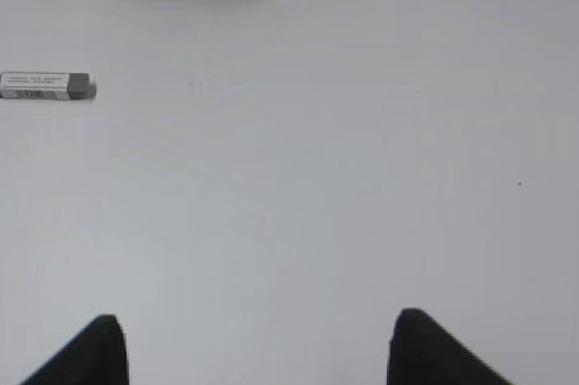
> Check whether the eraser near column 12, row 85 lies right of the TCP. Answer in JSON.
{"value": false}
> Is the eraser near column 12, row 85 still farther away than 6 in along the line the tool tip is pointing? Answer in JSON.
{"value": true}
